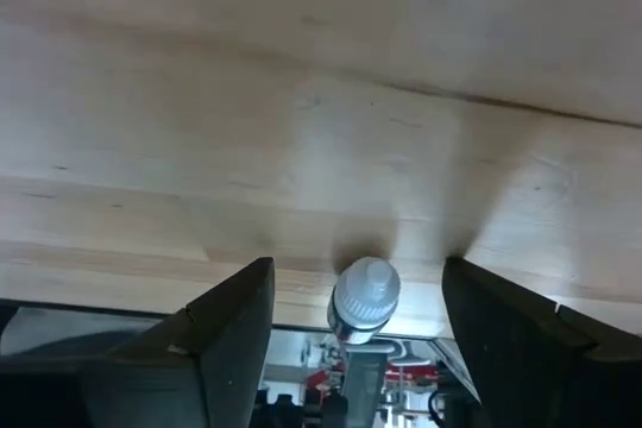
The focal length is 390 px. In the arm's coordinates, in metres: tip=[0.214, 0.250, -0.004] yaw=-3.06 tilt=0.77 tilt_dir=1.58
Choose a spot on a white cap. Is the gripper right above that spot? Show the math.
White cap: pixel (365, 295)
Where the gripper would land: (368, 277)
Offset right in the picture ≈ -0.001 m
Offset up in the picture ≈ 0.007 m, after correcting for the viewing angle (in raw pixels, the point is below the landing spot)
Picture right, in the arm's axes = (cos(yaw), sin(yaw)) = (cos(-3.06), sin(-3.06)) = (-0.997, -0.082)
Picture up, in the arm's axes = (-sin(yaw), cos(yaw)) = (0.082, -0.997)
Move = offset right × picture right + offset up × picture up = -0.001 × (-0.997, -0.082) + 0.007 × (0.082, -0.997) = (0.002, -0.007) m
Goal = tip + move = (0.214, 0.250) + (0.002, -0.007) = (0.216, 0.243) m
Distance to move = √(0.002² + (-0.007)²) = 0.007 m
Lined up (within 0.02 m)? 0.007 < 0.02, so yes
